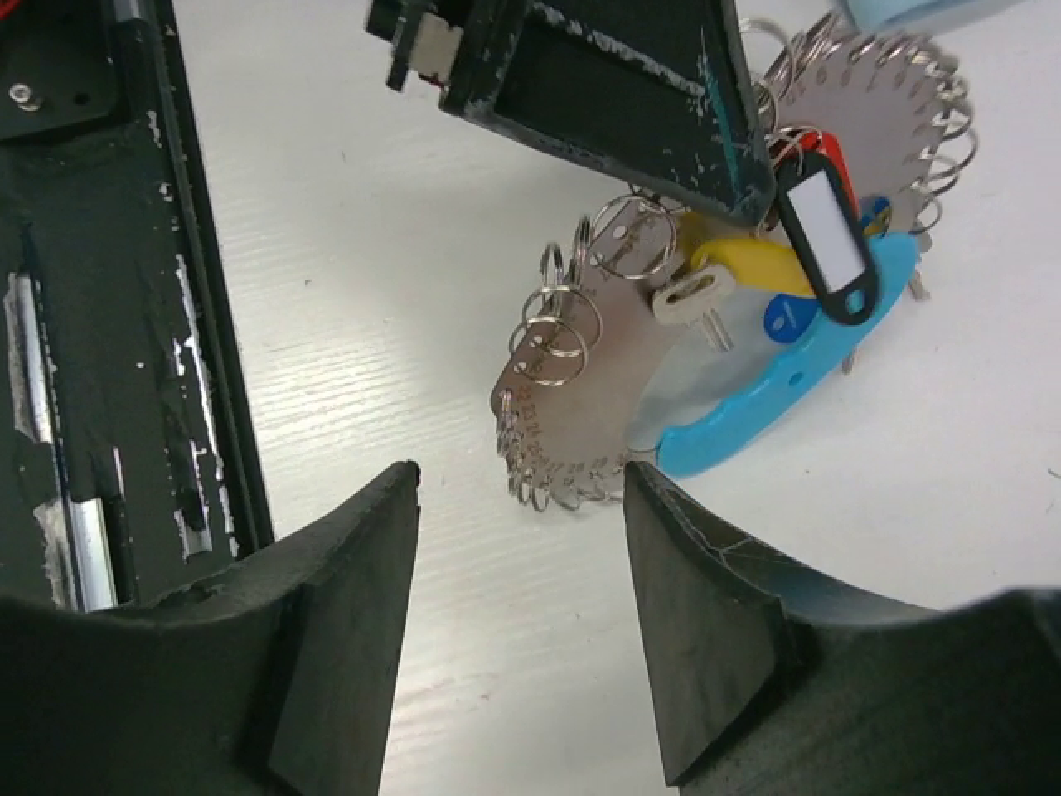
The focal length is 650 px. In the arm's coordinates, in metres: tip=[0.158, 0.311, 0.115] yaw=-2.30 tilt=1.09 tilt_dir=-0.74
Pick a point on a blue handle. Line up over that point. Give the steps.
Blue handle: at (698, 446)
Where the gripper would land: (519, 496)
Gap right in the picture ≈ 0.066 m
Gap up in the picture ≈ 0.018 m
Picture right, in the arm's axes = (cos(yaw), sin(yaw)) = (cos(-2.30), sin(-2.30)) = (-0.666, -0.746)
Picture up, in the arm's axes = (-sin(yaw), cos(yaw)) = (0.746, -0.666)
Move = gap right × picture right + gap up × picture up = 0.066 × (-0.666, -0.746) + 0.018 × (0.746, -0.666) = (-0.031, -0.061) m
Target = tip + move = (0.158, 0.311) + (-0.031, -0.061) = (0.127, 0.250) m
Distance to move = √((-0.031)² + (-0.061)²) = 0.068 m
Lined up before the move (within 0.02 m)? 0.068 ≥ 0.02, so no
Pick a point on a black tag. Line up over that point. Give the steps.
Black tag: at (819, 219)
Where the gripper would land: (519, 496)
Gap right in the picture ≈ 0.074 m
Gap up in the picture ≈ 0.063 m
Picture right, in the arm's axes = (cos(yaw), sin(yaw)) = (cos(-2.30), sin(-2.30)) = (-0.666, -0.746)
Picture up, in the arm's axes = (-sin(yaw), cos(yaw)) = (0.746, -0.666)
Move = gap right × picture right + gap up × picture up = 0.074 × (-0.666, -0.746) + 0.063 × (0.746, -0.666) = (-0.002, -0.097) m
Target = tip + move = (0.158, 0.311) + (-0.002, -0.097) = (0.156, 0.214) m
Distance to move = √((-0.002)² + (-0.097)²) = 0.097 m
Lined up before the move (within 0.02 m)? 0.097 ≥ 0.02, so no
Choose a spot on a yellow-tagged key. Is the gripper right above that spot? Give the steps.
Yellow-tagged key: at (760, 264)
Where the gripper would land: (519, 496)
Gap right in the picture ≈ 0.065 m
Gap up in the picture ≈ 0.059 m
Picture right, in the arm's axes = (cos(yaw), sin(yaw)) = (cos(-2.30), sin(-2.30)) = (-0.666, -0.746)
Picture up, in the arm's axes = (-sin(yaw), cos(yaw)) = (0.746, -0.666)
Move = gap right × picture right + gap up × picture up = 0.065 × (-0.666, -0.746) + 0.059 × (0.746, -0.666) = (0.001, -0.088) m
Target = tip + move = (0.158, 0.311) + (0.001, -0.088) = (0.159, 0.223) m
Distance to move = √(0.001² + (-0.088)²) = 0.088 m
Lined up (within 0.02 m)? 0.088 ≥ 0.02, so no
